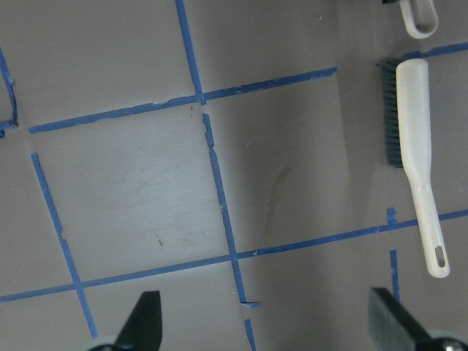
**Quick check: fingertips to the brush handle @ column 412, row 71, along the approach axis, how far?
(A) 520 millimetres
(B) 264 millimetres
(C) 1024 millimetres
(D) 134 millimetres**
(B)

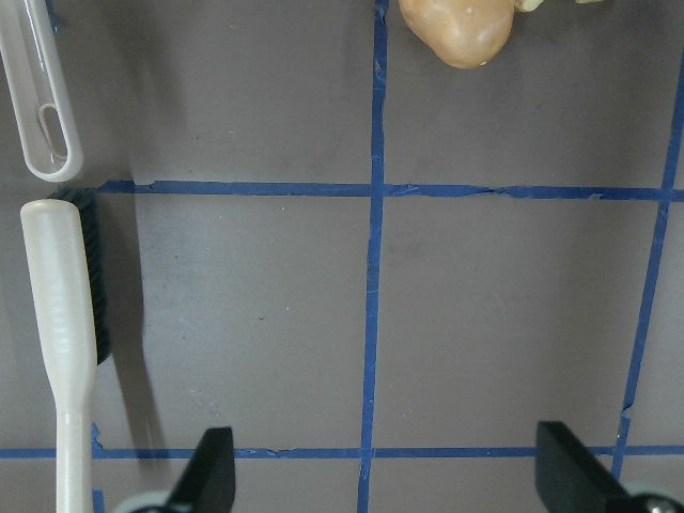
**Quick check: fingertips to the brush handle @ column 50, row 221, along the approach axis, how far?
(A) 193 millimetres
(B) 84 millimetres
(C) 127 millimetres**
(A)

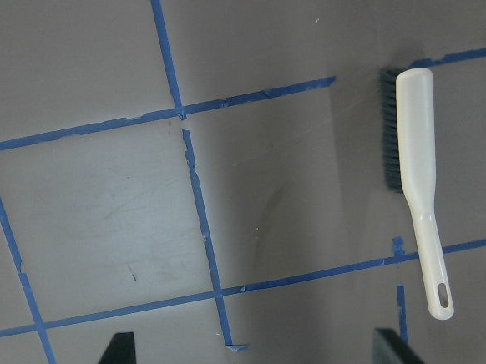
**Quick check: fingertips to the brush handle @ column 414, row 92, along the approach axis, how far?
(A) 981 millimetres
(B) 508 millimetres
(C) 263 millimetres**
(C)

